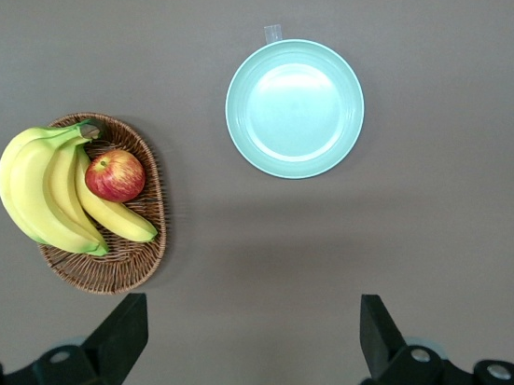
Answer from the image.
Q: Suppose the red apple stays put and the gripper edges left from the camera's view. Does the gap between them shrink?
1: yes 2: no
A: 1
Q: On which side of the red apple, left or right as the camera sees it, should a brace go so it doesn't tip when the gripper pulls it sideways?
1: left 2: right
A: 2
